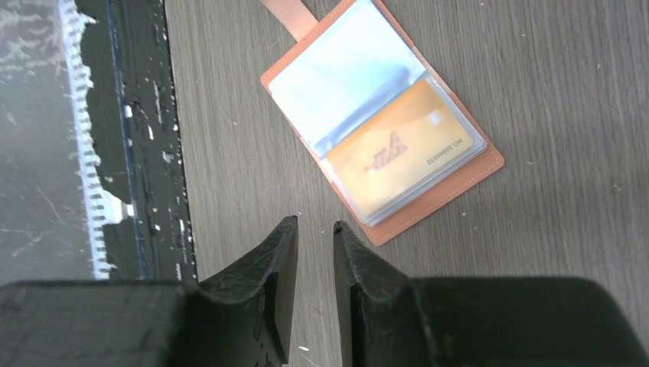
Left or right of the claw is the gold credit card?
right
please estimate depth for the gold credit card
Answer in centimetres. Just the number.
21.8
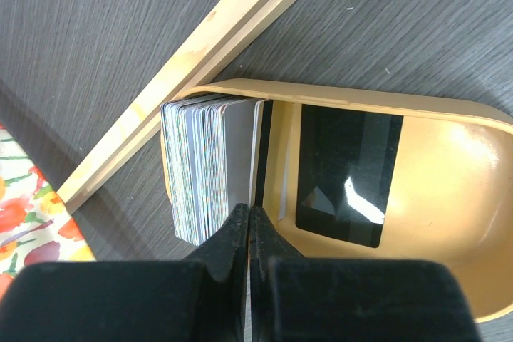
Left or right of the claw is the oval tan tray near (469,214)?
right
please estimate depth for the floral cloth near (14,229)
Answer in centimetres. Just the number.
24.8
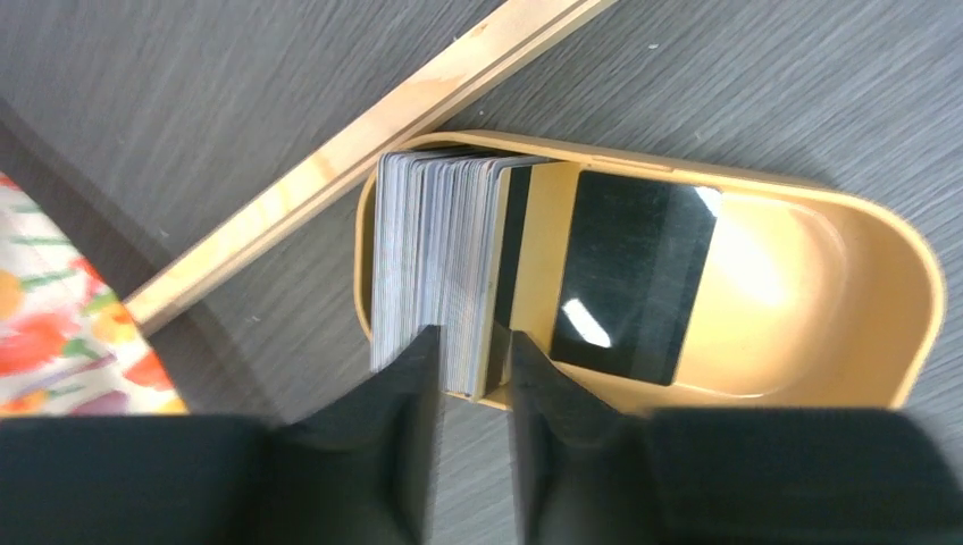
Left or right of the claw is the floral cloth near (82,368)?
left
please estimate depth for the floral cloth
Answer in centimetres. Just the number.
22.5
